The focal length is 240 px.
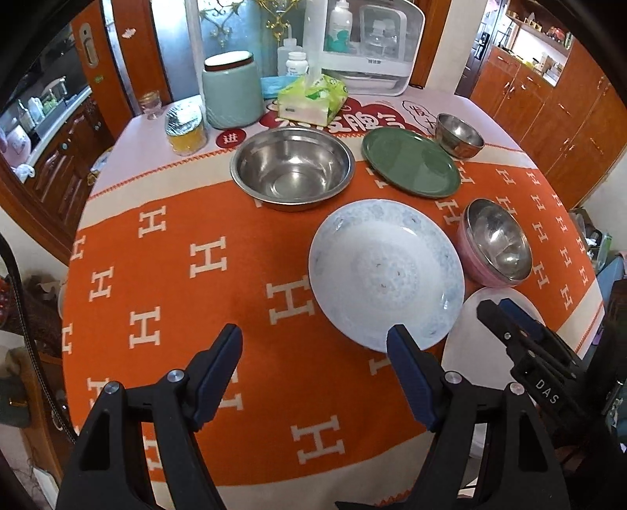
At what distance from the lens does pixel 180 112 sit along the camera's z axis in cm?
33.9

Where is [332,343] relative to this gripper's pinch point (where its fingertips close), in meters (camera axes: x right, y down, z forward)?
(0.021, 0.041, 0.101)

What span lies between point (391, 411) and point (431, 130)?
0.538 m

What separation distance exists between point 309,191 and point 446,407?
294 millimetres

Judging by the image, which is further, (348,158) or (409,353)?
(348,158)

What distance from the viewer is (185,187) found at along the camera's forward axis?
31.0 centimetres

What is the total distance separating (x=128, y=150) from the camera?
0.359 metres

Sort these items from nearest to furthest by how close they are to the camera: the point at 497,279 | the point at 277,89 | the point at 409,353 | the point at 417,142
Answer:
the point at 409,353
the point at 497,279
the point at 417,142
the point at 277,89

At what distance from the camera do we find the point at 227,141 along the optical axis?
0.362 metres

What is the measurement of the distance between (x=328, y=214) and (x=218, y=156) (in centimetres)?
21.0

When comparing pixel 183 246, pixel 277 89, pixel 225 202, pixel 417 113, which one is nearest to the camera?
pixel 183 246

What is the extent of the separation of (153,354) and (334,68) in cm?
59.3

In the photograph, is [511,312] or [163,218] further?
[163,218]

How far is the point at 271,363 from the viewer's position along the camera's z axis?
21.9 cm

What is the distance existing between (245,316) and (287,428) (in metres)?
0.121

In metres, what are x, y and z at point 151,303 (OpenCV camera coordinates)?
(-0.186, 0.043, 0.234)

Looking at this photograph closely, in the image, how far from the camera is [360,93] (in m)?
0.475

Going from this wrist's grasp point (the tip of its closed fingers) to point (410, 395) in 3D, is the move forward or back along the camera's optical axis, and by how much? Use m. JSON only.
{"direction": "back", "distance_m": 0.050}

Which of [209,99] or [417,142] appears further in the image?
[417,142]

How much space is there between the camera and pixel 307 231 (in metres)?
0.287

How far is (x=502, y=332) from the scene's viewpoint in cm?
13.4

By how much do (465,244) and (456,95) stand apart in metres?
0.781

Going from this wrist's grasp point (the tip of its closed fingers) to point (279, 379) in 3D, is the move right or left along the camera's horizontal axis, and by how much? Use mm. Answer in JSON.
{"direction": "left", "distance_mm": 30}

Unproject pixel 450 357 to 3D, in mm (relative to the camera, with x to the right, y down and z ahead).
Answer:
(145, 96, 211)

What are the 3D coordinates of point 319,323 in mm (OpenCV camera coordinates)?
(8, 57, 240)

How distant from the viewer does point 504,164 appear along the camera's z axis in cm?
41.9

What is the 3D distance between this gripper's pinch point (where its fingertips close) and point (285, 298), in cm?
12.2
